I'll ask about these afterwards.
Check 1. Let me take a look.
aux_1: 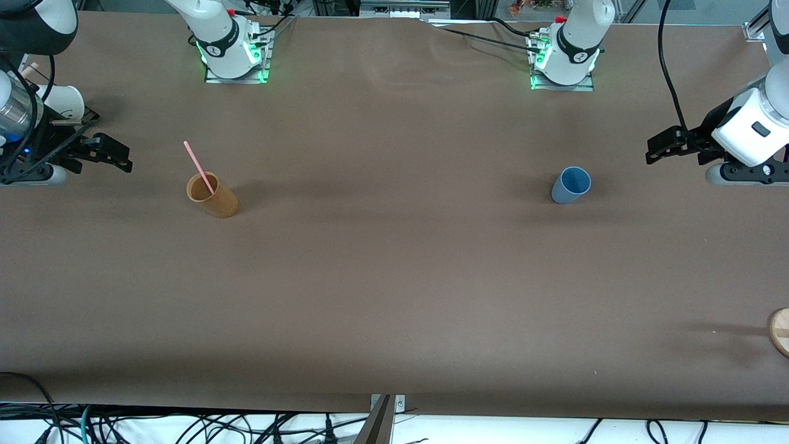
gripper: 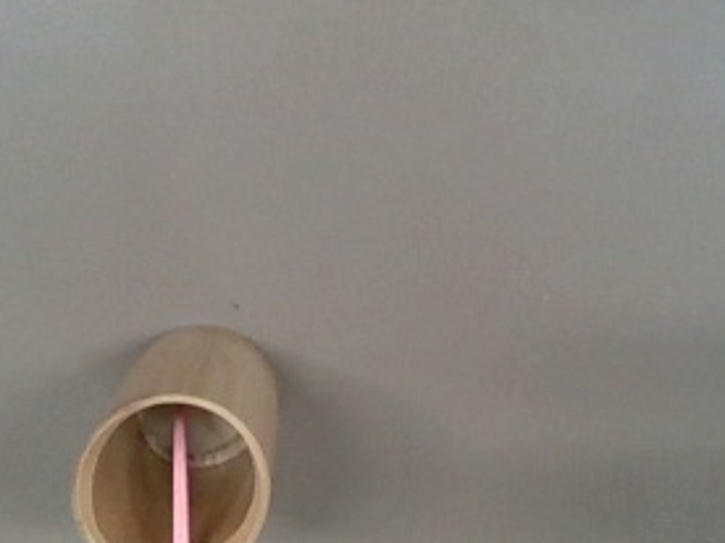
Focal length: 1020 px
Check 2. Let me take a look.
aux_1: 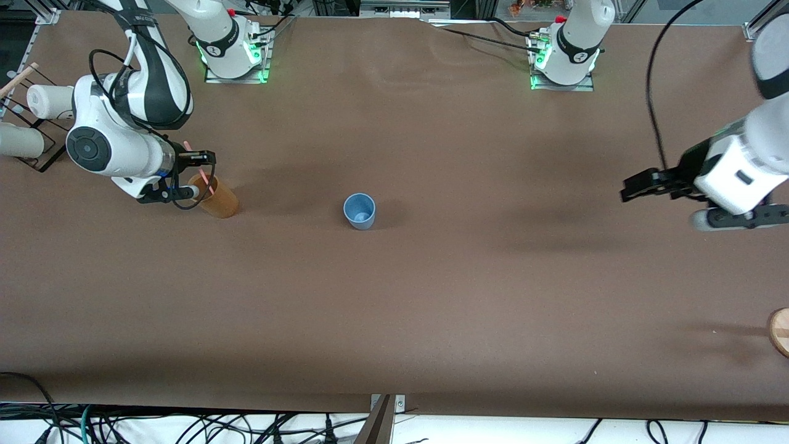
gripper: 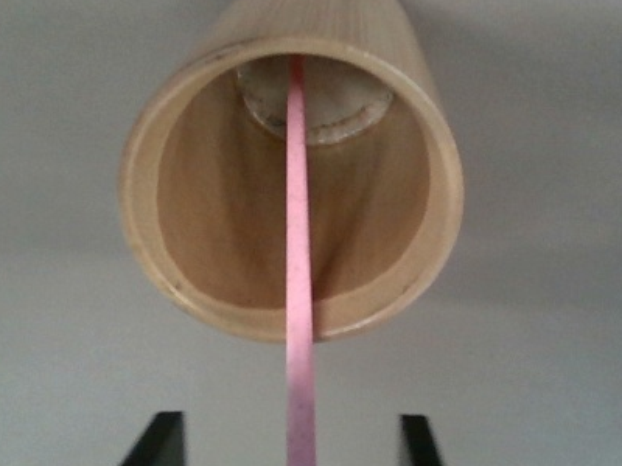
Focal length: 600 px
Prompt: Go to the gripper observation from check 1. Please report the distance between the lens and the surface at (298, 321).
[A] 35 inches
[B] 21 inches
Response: [B]

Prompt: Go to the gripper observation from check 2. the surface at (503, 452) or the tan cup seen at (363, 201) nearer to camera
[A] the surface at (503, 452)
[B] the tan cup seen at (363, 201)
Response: [B]

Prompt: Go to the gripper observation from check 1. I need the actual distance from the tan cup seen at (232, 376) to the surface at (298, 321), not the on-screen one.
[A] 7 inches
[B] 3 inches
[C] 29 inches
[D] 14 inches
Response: [B]

